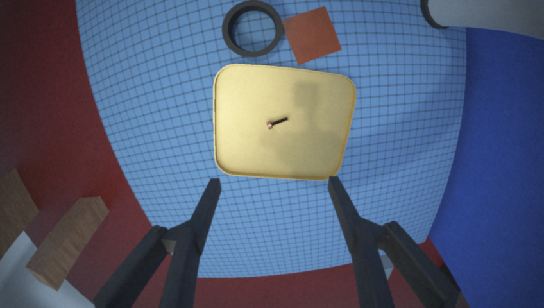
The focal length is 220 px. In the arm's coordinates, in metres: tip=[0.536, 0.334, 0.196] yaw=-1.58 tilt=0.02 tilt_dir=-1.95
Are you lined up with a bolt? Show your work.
Bolt: at (275, 122)
Going straight down, the gripper lands at: (270, 91)
Offset right in the image ≈ 0.008 m
Offset up in the image ≈ -0.059 m
Image right, in the arm's axes = (cos(yaw), sin(yaw)) = (cos(-1.58), sin(-1.58)) = (-0.009, -1.000)
Image up, in the arm's axes = (-sin(yaw), cos(yaw)) = (1.000, -0.009)
Move = offset right * image right + offset up * image up = 0.008 * (-0.009, -1.000) + (-0.059) * (1.000, -0.009) = (-0.059, -0.007) m
New position = tip + move = (0.536, 0.334) + (-0.059, -0.007) = (0.477, 0.327) m
Length of the move = sqrt((-0.059)^2 + (-0.007)^2) = 0.059 m
Lined up (within 0.02 m)? 0.059 >= 0.02, so no
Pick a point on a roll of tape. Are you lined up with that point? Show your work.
Roll of tape: at (240, 11)
Going straight down, the gripper lands at: (270, 91)
Offset right in the image ≈ -0.046 m
Offset up in the image ≈ 0.144 m
Image right, in the arm's axes = (cos(yaw), sin(yaw)) = (cos(-1.58), sin(-1.58)) = (-0.009, -1.000)
Image up, in the arm's axes = (-sin(yaw), cos(yaw)) = (1.000, -0.009)
Move = offset right * image right + offset up * image up = -0.046 * (-0.009, -1.000) + 0.144 * (1.000, -0.009) = (0.144, 0.045) m
New position = tip + move = (0.536, 0.334) + (0.144, 0.045) = (0.680, 0.379) m
Length of the move = sqrt(0.144^2 + 0.045^2) = 0.151 m
Lined up (within 0.02 m)? 0.151 >= 0.02, so no
